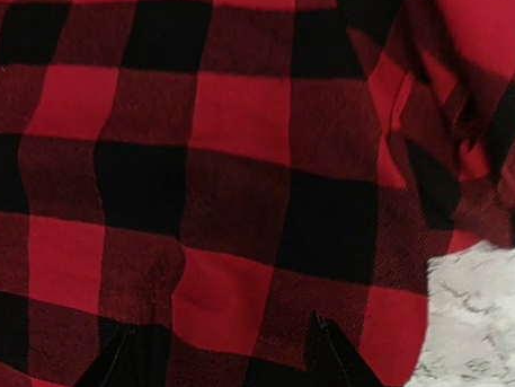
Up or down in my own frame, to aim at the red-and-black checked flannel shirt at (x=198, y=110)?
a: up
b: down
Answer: a: up
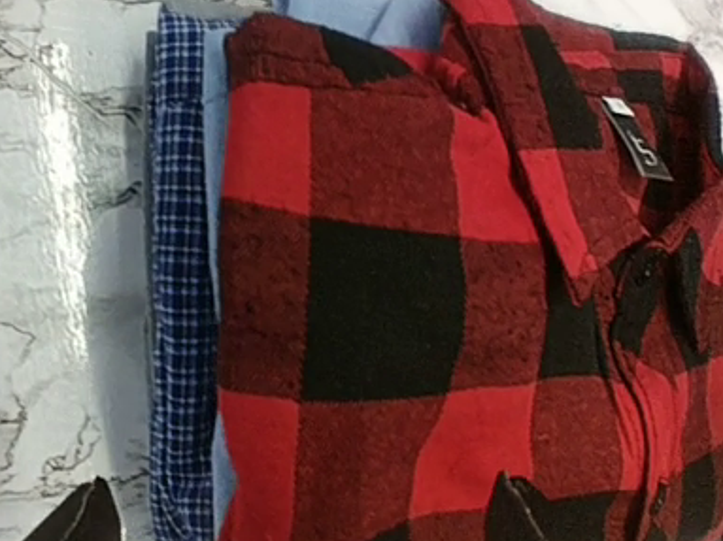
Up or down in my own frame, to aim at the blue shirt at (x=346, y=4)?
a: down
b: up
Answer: b: up
